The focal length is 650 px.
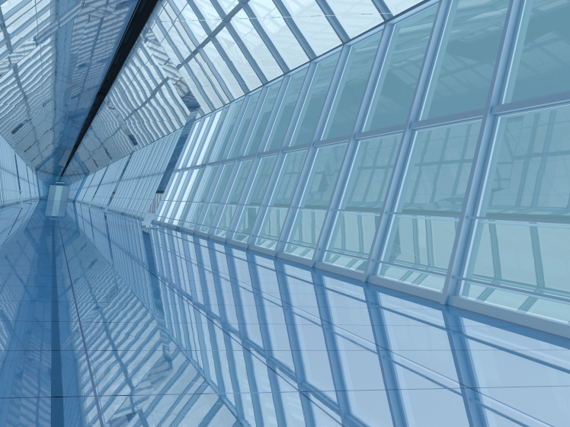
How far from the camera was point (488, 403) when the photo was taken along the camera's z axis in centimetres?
376

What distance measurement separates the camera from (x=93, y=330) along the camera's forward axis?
16.2ft

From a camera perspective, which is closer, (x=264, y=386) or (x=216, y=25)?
(x=264, y=386)

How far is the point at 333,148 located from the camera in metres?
33.5

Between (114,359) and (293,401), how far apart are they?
1.17m

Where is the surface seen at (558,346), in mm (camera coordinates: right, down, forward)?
(2134, 977, 5593)

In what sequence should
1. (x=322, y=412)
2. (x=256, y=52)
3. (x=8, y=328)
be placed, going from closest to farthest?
1. (x=322, y=412)
2. (x=8, y=328)
3. (x=256, y=52)

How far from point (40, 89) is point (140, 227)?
6156 millimetres

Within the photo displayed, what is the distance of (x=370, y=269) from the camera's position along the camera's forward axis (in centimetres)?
970

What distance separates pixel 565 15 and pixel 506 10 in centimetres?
547

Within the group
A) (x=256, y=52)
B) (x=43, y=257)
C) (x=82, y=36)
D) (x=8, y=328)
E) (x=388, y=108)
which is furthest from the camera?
(x=388, y=108)

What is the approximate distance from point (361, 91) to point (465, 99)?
9.03 metres

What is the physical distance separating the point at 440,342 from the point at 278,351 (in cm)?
141

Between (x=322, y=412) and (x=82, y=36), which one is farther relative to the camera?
(x=82, y=36)

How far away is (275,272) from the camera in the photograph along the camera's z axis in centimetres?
1022

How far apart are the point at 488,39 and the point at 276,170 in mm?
33404

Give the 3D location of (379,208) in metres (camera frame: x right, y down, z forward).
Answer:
(4.88, -0.33, 35.00)

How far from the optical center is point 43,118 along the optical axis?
27.1 meters

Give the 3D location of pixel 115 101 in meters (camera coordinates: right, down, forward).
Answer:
(-5.07, -3.23, 19.27)

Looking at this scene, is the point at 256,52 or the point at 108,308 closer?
the point at 108,308

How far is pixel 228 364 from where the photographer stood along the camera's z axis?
13.9 feet

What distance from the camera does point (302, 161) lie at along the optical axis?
32.3 m

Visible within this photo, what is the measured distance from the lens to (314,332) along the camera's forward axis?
5472mm
